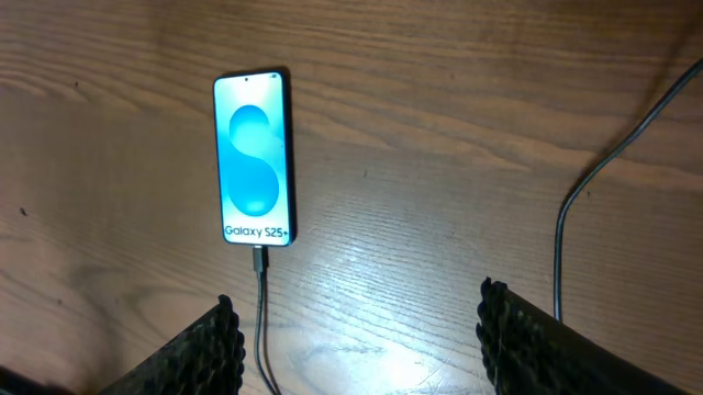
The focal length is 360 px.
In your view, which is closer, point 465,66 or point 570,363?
point 570,363

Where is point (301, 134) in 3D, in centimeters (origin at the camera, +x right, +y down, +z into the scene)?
(-4.1, -5.5, 31.7)

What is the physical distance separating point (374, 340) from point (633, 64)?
290 millimetres

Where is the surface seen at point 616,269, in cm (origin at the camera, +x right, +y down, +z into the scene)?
(19.6, 5.4, 25.8)

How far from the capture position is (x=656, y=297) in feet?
0.828

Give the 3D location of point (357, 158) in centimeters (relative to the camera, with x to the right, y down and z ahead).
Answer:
(0.8, -3.2, 30.5)

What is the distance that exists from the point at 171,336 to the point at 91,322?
12.1 cm

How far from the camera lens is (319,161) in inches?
12.41

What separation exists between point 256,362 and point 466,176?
27.6cm

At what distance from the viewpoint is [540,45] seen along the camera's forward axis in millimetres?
255

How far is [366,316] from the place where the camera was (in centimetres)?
32.0

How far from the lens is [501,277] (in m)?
0.282

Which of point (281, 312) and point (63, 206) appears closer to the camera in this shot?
point (281, 312)

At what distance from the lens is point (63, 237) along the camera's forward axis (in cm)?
42.3

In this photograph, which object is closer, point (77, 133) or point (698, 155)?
point (698, 155)

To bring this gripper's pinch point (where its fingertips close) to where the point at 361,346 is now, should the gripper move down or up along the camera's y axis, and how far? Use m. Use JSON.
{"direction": "down", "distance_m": 0.103}

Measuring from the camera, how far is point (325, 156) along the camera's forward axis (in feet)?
1.026

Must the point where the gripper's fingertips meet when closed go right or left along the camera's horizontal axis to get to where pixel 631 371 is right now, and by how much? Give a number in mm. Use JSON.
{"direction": "right", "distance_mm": 46}

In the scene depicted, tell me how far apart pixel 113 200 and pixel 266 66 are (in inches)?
9.21

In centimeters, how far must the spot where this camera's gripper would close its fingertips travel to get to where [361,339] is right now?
24.9

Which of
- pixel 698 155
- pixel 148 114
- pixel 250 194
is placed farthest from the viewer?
pixel 148 114

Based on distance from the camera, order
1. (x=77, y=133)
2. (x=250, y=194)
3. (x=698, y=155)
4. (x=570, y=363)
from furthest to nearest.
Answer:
(x=77, y=133), (x=250, y=194), (x=698, y=155), (x=570, y=363)

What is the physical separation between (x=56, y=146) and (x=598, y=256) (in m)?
0.551

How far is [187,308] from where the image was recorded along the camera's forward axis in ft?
1.247

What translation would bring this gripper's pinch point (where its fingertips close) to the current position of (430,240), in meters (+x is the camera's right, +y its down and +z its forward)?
(0.068, 0.002, 0.200)

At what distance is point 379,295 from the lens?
0.314 metres

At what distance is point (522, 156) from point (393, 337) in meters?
0.186
